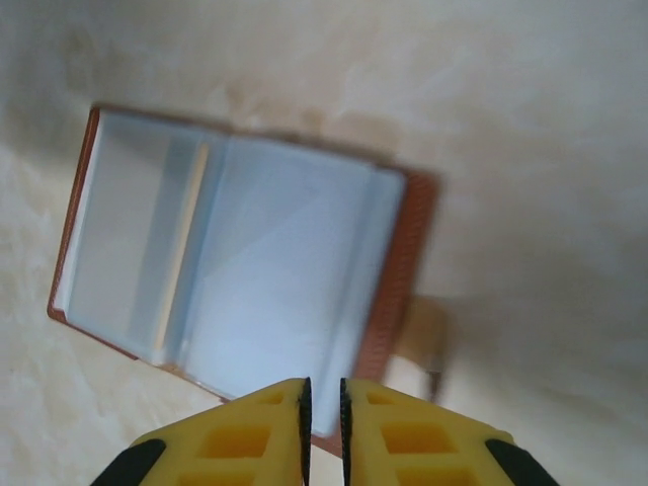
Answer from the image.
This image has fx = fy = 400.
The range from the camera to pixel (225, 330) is 150 mm.
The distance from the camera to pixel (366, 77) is 143 mm.
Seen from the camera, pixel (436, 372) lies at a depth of 135 mm.
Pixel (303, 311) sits 140 mm from the camera.
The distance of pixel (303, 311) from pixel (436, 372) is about 50 mm.
